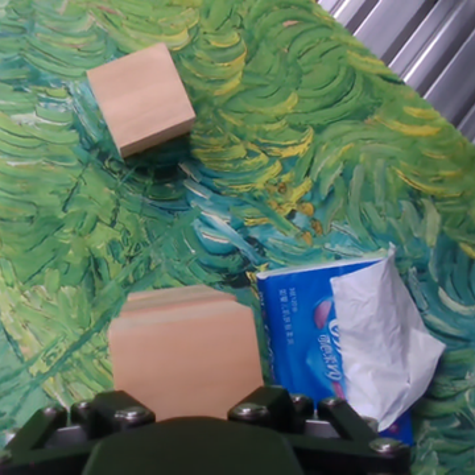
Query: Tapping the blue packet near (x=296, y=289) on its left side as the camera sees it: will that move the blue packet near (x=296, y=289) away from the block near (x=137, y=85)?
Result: yes
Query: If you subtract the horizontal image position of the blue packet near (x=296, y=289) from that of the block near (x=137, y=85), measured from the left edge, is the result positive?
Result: no
